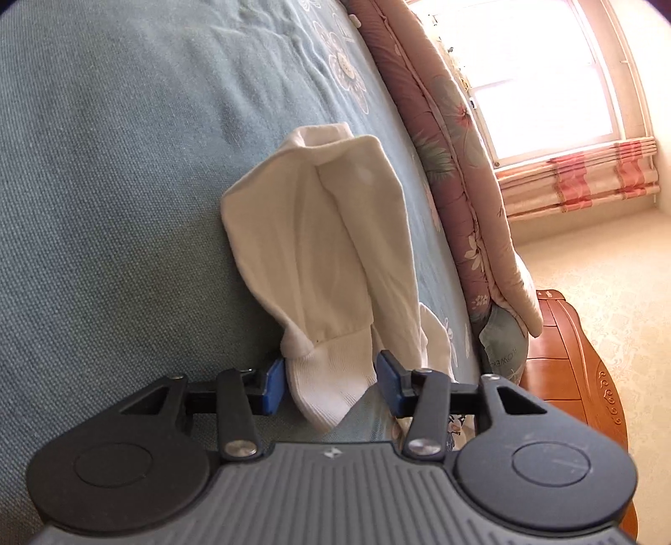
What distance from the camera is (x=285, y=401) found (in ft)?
0.461

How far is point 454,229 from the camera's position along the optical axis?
0.947m

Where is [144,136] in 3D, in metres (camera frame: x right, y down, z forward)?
(-0.079, -0.061, 0.103)

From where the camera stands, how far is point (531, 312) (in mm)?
1046

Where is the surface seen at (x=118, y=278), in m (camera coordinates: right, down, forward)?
(-0.073, -0.002, 0.089)

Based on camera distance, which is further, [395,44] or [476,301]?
[476,301]

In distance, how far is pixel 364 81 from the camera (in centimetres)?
49.6

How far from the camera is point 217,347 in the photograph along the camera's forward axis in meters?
0.122

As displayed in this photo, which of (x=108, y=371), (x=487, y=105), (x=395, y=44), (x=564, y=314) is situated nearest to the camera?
(x=108, y=371)

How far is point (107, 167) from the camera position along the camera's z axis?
0.287ft

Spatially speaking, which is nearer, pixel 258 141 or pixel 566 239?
pixel 258 141

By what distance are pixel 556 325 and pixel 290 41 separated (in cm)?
180.2

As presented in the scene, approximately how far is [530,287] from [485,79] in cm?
190.3

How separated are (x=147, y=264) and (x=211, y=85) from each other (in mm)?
113

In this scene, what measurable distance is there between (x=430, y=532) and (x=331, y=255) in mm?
132

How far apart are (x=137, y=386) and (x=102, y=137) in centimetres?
9.3

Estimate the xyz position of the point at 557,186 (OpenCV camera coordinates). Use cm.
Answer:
(185.7, -79.5, 200.3)

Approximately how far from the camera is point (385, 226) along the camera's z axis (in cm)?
14.9

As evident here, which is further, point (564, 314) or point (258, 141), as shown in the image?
point (564, 314)

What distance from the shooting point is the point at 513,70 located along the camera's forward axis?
5.876 ft

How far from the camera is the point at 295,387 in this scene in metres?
0.133

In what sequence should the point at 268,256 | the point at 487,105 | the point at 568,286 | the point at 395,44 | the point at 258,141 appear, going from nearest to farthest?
the point at 268,256 < the point at 258,141 < the point at 395,44 < the point at 568,286 < the point at 487,105

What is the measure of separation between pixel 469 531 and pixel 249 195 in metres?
0.139
